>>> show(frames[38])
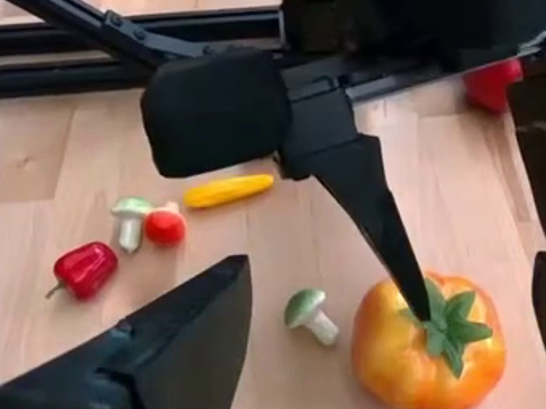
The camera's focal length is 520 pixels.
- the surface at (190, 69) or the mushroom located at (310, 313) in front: The surface at (190, 69)
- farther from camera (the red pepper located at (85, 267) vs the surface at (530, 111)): The red pepper located at (85, 267)
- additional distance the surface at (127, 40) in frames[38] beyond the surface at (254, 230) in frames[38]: 7.5 cm
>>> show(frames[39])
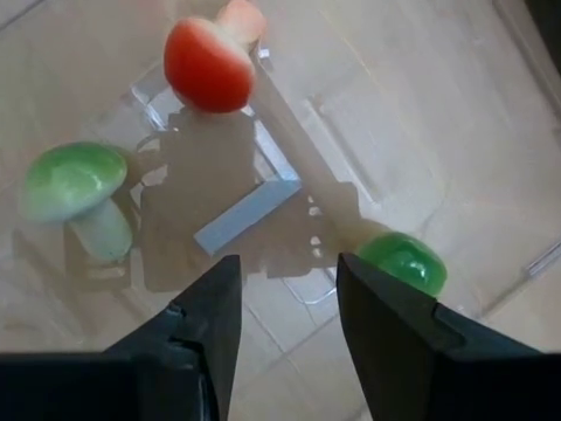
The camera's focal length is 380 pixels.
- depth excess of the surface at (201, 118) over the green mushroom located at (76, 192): 3.1 cm
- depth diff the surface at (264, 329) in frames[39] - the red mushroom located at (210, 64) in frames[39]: 4.2 cm
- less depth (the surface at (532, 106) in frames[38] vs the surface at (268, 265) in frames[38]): The surface at (532, 106) in frames[38]
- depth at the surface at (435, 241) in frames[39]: 14.6 cm
